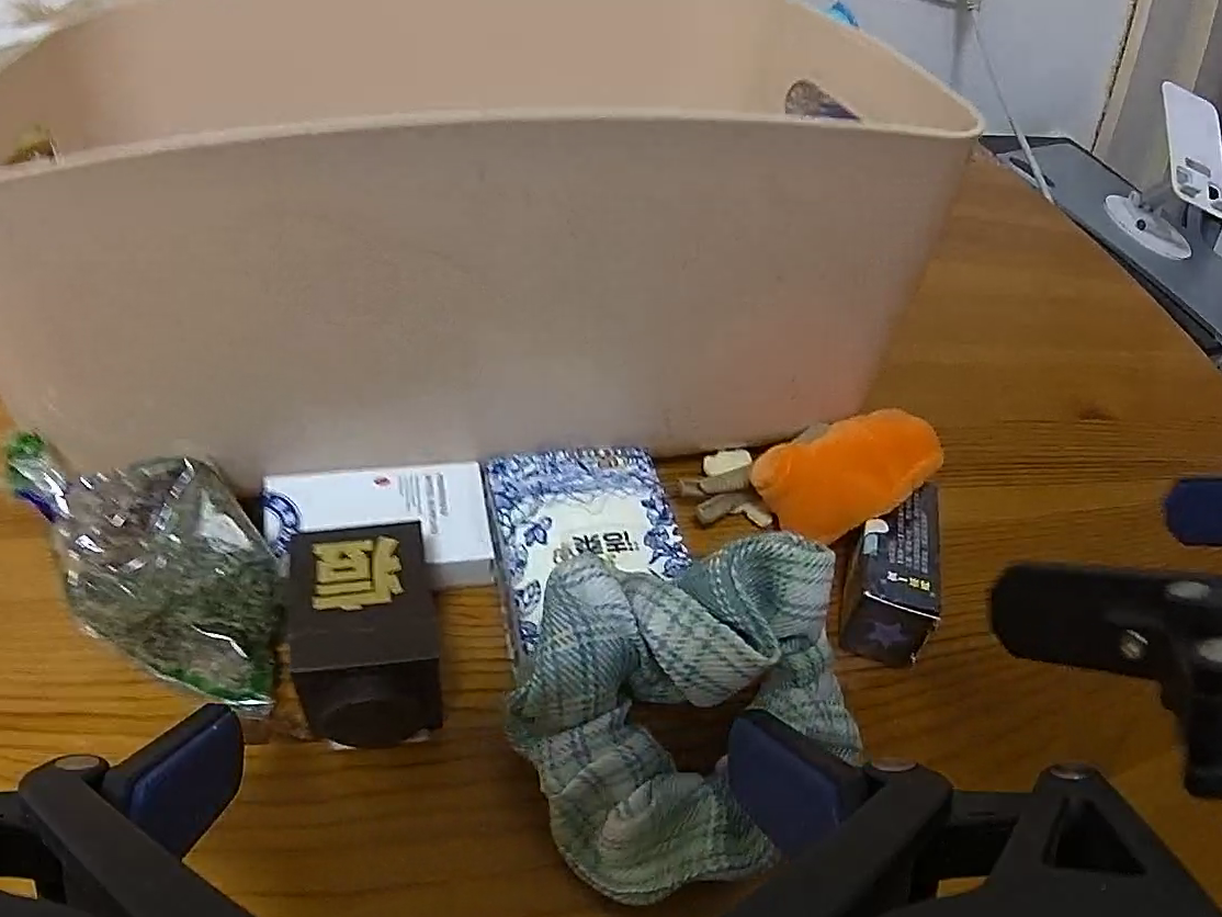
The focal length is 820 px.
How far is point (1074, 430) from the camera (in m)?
0.27
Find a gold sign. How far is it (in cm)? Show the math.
Pixel: (355, 573)
Endpoints: (315, 579), (400, 570)
Size in pixels = √((400 - 315)² + (579 - 570)²) = 85 px
Actual size ≈ 1.9 cm
Distance from the camera = focal length × actual size / size in pixels = 820 × 1.9 / 85 = 18.3 cm
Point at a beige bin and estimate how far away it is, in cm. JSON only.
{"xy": [442, 242], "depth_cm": 18.1}
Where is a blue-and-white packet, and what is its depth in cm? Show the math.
Pixel: (585, 528)
Endpoints: (495, 562), (679, 529)
Size in pixels = √((679 - 495)² + (562 - 529)²) = 187 px
Actual size ≈ 4.7 cm
Distance from the camera = focal length × actual size / size in pixels = 820 × 4.7 / 187 = 20.6 cm
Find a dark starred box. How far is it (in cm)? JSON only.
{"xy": [893, 573], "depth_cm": 19.3}
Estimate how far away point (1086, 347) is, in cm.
31.5
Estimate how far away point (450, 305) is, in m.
0.20
